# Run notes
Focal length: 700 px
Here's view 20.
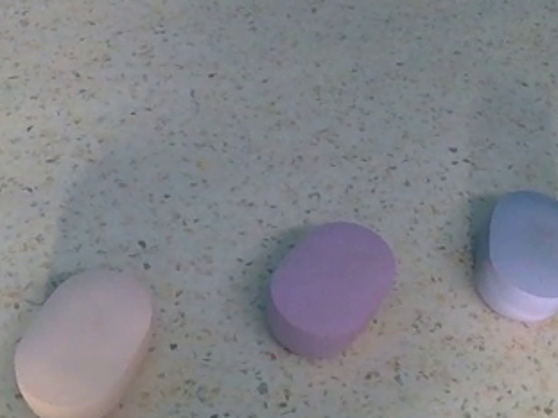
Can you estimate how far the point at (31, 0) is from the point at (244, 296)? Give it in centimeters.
about 23.7 cm
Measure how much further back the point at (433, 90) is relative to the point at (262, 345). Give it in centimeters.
about 11.8 cm
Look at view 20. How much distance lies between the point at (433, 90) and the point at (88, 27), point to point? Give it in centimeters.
about 19.9 cm
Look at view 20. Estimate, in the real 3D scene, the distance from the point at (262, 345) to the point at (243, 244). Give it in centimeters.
about 5.1 cm
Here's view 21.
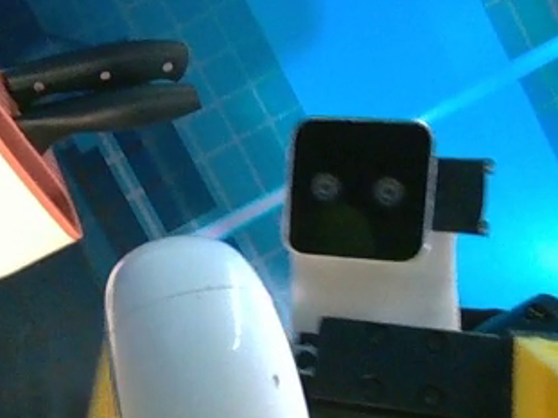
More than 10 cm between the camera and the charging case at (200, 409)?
nope
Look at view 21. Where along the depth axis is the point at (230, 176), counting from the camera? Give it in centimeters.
about 63.7 cm
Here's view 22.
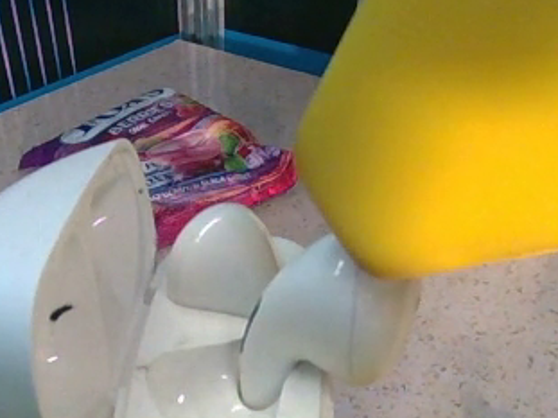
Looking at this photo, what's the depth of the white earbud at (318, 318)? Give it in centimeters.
about 6.6 cm
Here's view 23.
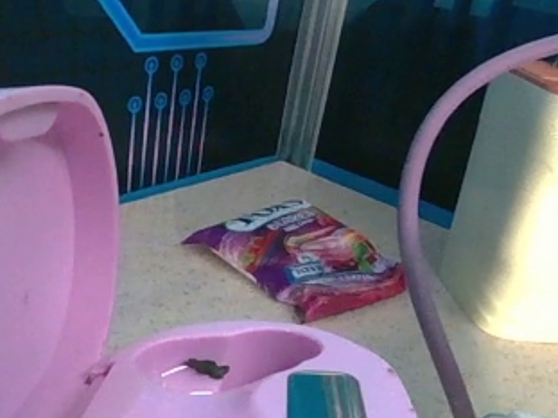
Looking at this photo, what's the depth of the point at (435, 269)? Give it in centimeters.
about 67.5 cm
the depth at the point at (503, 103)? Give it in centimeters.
about 56.7 cm
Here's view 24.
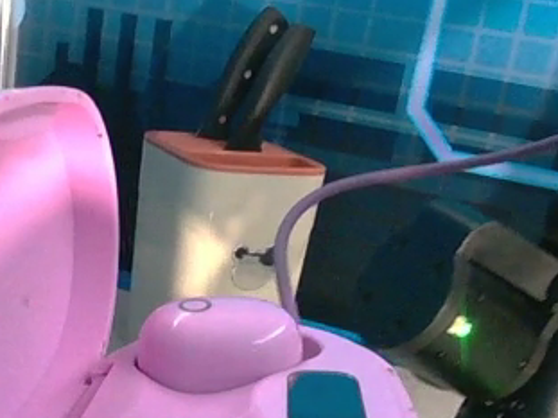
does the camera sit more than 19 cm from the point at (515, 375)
yep
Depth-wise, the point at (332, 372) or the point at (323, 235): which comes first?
the point at (332, 372)
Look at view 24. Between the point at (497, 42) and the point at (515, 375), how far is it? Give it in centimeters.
about 50.0 cm
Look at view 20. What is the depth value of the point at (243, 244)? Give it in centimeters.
about 31.3 cm
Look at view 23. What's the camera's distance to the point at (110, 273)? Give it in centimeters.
about 9.7 cm
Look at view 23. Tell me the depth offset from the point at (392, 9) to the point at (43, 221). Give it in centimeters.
about -75.8 cm
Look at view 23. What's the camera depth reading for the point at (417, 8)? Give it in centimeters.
about 82.4 cm
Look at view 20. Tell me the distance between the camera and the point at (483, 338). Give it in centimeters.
about 29.9 cm
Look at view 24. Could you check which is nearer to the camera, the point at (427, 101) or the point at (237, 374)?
the point at (237, 374)
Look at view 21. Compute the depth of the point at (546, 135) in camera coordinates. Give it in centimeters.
about 67.7 cm
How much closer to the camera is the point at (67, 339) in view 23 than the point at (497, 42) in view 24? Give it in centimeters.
62.1 cm
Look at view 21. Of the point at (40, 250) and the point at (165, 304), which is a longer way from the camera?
the point at (40, 250)
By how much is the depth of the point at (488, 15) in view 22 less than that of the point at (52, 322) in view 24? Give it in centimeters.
4.1 cm
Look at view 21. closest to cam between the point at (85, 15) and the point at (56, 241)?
the point at (56, 241)
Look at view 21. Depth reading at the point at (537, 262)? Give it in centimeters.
about 68.2 cm
